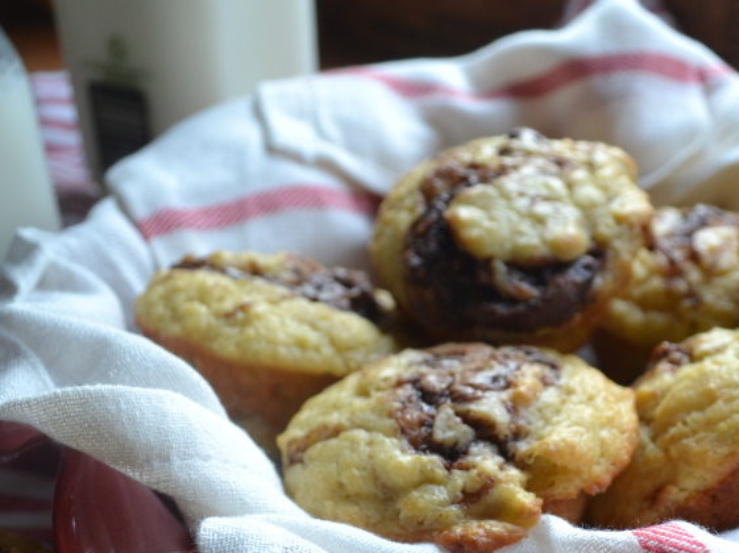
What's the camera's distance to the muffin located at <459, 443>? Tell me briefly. Around 258 mm.
